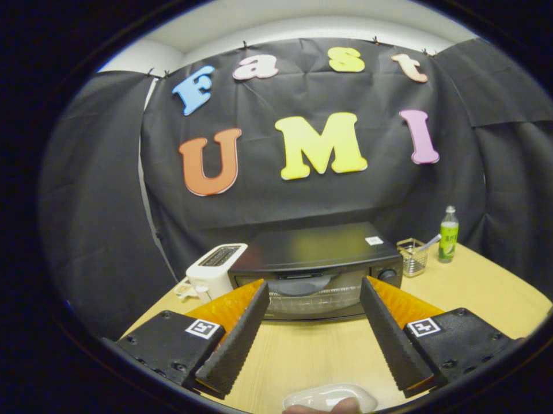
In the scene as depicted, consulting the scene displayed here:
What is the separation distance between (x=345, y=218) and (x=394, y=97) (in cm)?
72.3

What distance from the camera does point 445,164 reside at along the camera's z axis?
566 millimetres

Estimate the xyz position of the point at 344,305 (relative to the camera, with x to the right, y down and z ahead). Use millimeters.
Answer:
(125, 231, 305)

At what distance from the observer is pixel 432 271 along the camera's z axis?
1.239 ft

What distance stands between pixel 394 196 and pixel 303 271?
574mm

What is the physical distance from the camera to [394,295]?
0.298ft

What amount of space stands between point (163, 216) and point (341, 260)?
857mm

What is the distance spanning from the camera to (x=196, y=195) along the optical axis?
75.8 cm

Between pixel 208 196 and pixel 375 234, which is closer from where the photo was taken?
pixel 375 234

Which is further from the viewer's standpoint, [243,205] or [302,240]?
[243,205]

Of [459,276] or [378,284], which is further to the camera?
[459,276]

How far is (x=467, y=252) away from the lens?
364 mm

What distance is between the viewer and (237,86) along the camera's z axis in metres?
0.707

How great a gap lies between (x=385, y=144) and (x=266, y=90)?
24.02 inches

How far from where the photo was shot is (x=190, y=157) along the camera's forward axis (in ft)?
2.452

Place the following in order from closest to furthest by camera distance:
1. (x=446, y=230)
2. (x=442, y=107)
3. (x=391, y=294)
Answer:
(x=391, y=294), (x=446, y=230), (x=442, y=107)

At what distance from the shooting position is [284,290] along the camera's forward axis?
0.269m

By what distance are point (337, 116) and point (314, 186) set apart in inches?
14.67

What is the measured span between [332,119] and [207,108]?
59.9 centimetres

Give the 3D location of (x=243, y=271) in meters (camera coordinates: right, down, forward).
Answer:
(-0.065, 0.133, 0.315)

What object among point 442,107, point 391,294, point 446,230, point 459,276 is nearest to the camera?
point 391,294

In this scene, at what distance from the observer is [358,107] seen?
651 mm

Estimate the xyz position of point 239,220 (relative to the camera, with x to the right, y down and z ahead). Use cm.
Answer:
(-14.9, 6.1, 73.6)
